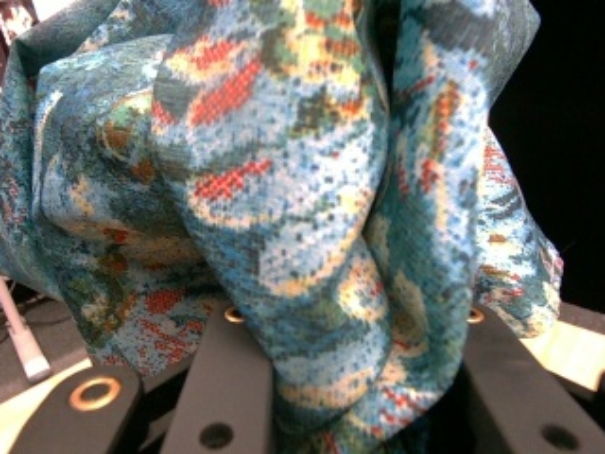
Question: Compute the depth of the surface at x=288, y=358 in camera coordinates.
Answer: It's 68 millimeters away.

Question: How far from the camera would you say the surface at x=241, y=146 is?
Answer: Around 65 millimeters.

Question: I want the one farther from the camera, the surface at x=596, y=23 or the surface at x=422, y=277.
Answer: The surface at x=596, y=23 is deeper.

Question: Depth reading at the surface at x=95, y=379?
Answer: I'd estimate 65 millimeters.

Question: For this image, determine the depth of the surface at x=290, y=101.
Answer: 63 millimeters or so.

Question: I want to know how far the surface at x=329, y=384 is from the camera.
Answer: Looks like 68 millimeters.

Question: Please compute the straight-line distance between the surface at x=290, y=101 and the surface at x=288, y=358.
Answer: Somewhere around 42 millimeters.

